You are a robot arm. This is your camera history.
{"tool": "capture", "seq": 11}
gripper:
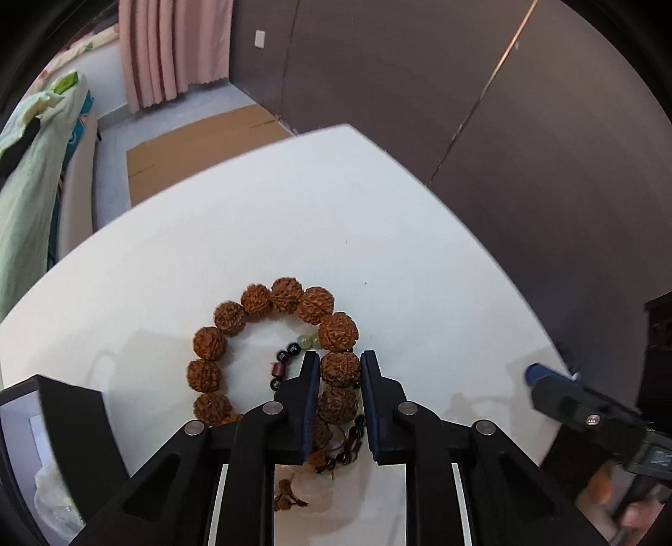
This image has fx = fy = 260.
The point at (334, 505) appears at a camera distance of 0.10 m.
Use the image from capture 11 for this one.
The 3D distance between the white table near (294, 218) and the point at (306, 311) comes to 0.07 m.
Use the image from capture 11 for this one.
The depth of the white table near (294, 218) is 0.17 m.
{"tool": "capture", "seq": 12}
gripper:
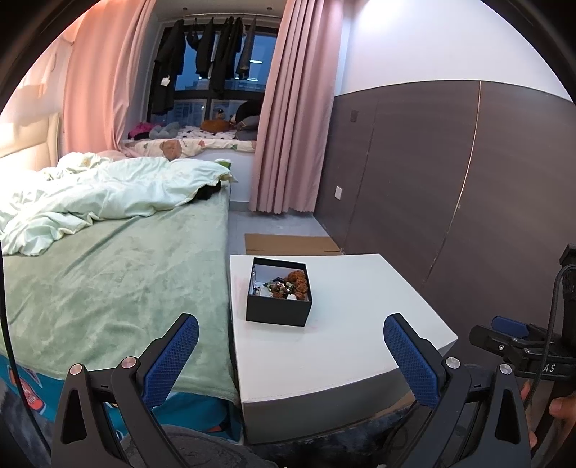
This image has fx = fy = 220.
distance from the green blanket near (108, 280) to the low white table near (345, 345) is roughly 0.49 m
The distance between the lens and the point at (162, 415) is 0.19 m.
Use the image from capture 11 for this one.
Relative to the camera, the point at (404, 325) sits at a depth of 0.16 m.
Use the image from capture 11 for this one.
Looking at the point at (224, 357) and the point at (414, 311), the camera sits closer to the point at (224, 357).
